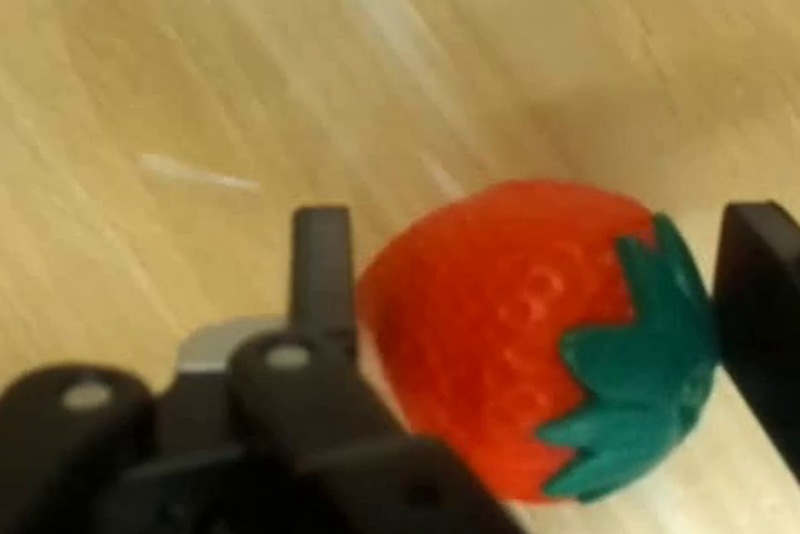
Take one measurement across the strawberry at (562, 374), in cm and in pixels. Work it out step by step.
Actual size ≈ 4.1 cm
Endpoints: (486, 192), (612, 493)
Size in the image = sqrt((612 - 486)^2 + (493 - 192)^2) = 326 px
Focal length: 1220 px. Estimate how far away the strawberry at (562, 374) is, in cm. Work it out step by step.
Distance from the camera = focal length * actual size / size in the image = 1220 * 4.1 / 326 = 15.3 cm
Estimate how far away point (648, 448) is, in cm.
14.9
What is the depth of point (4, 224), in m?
0.185
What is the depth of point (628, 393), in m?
0.144
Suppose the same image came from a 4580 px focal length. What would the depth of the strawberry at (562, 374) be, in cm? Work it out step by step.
Distance from the camera = focal length * actual size / size in the image = 4580 * 4.1 / 326 = 57.6 cm
